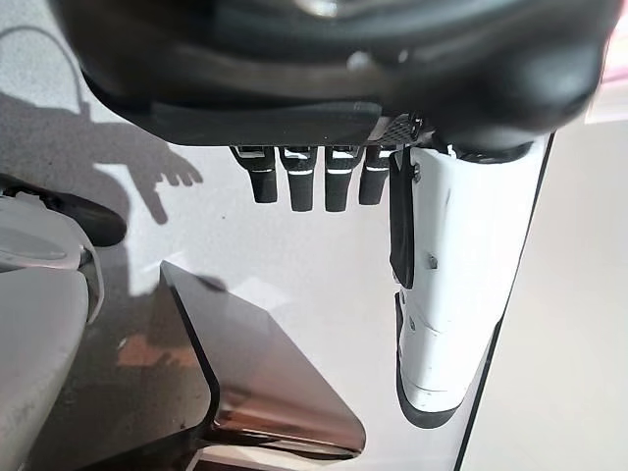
how much behind the spot at (x=190, y=342) is the spot at (x=186, y=203)
Round it.

~24 centimeters.

Please estimate how far the spot at (x=97, y=391) lies from the spot at (x=186, y=203). Round it.

~35 centimeters.

is the spot at (x=97, y=391) nearer to camera compared to the spot at (x=390, y=419)
Reply YES or NO.

YES.

